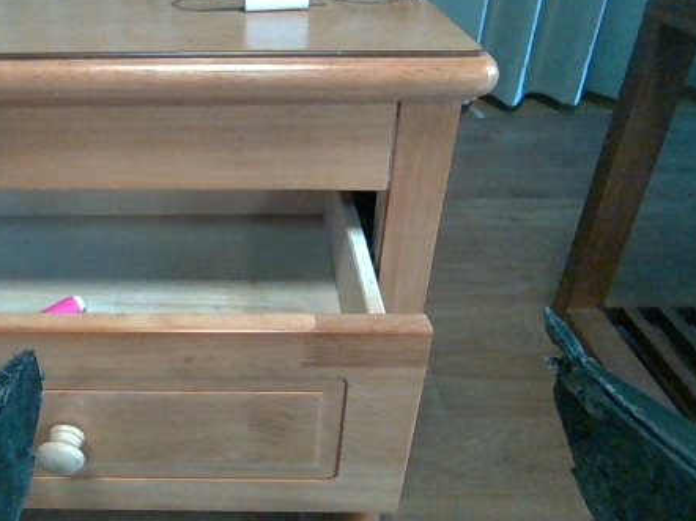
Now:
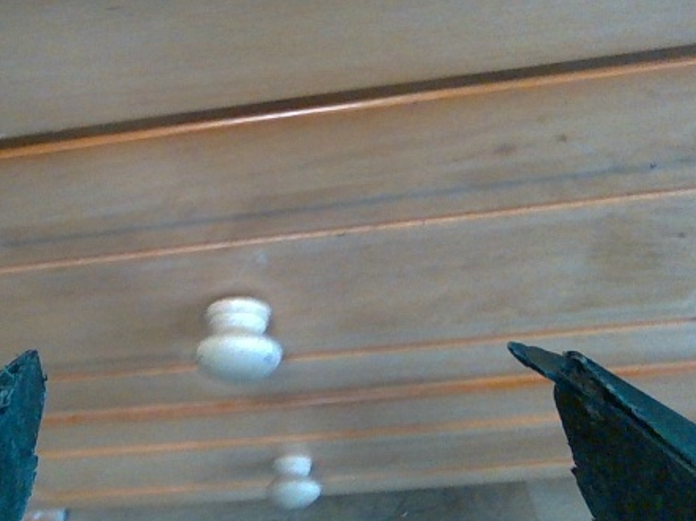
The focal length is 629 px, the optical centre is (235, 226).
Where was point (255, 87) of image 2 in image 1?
[127, 175]
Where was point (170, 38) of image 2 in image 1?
[106, 157]
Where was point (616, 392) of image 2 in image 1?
on the gripper
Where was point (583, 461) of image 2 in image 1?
on the gripper
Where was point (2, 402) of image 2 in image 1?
on the gripper
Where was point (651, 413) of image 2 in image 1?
on the gripper
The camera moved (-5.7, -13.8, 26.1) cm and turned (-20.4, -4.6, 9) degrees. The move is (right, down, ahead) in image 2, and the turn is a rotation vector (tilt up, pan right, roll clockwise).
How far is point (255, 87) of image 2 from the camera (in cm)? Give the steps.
In image 1: (127, 175)
Lens distortion: small
Without the rotation = (127, 175) rotated by (20.4, 4.6, -9) degrees = (145, -49)
Parallax in y = -49 - 87 = -136 px
Pixels from centre = -49 - 226 = -275 px
Depth = (focal length · move down - pixels from centre · move ahead) / parallax = (629 · (-13.8) - (-275) · 26.1) / (-136) = (-8680.2 - (-7177.5)) / (-136) = -1502.7 / (-136) = 11.0 cm
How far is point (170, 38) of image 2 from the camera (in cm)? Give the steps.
In image 1: (106, 157)
Lens distortion: small
Without the rotation = (106, 157) rotated by (20.4, 4.6, -9) degrees = (119, -66)
Parallax in y = -66 - 38 = -104 px
Pixels from centre = -66 - 226 = -292 px
Depth = (focal length · move down - pixels from centre · move ahead) / parallax = (629 · (-13.8) - (-292) · 26.1) / (-104) = (-8680.2 - (-7621.2)) / (-104) = -1059 / (-104) = 10.2 cm
